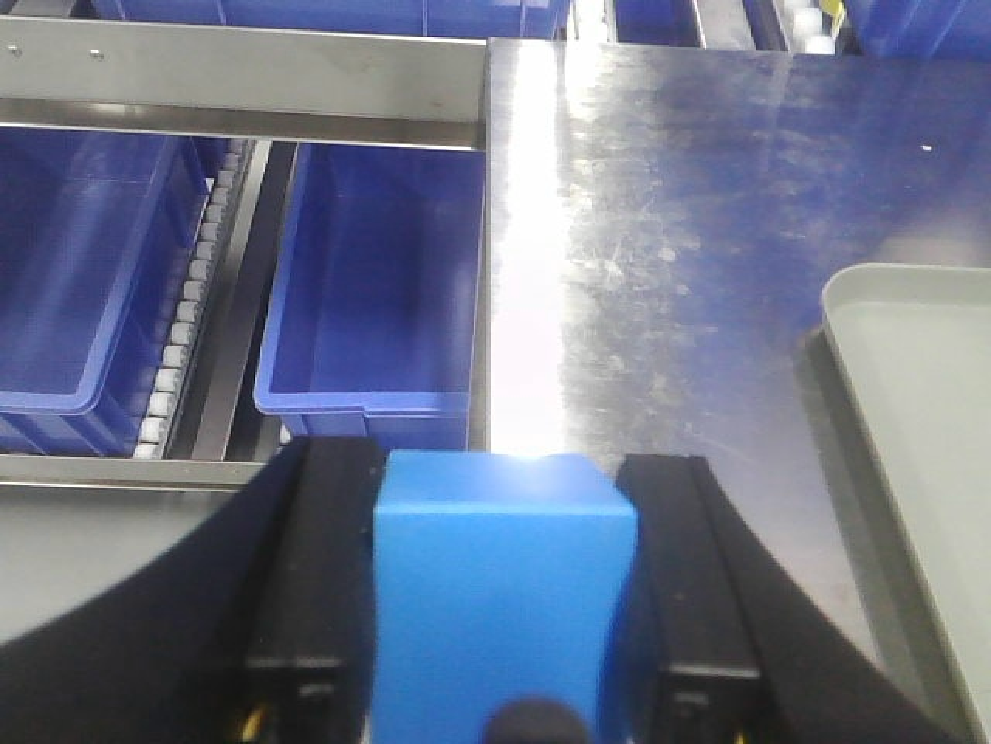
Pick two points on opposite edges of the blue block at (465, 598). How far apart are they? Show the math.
True size ≈ 3.0 cm
Edges: (377, 597), (621, 601)
Apparent size = √((621 − 377)² + (601 − 597)²) = 244 px
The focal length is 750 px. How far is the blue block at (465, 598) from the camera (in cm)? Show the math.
Distance = focal length × true size / apparent size = 750 × 3.0 / 244 = 9.2 cm
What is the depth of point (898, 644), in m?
0.255
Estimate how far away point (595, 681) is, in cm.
9.9
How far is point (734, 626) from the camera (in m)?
0.079
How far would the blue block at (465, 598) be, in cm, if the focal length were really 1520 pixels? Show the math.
Distance = focal length × true size / apparent size = 1520 × 3.0 / 244 = 18.7 cm
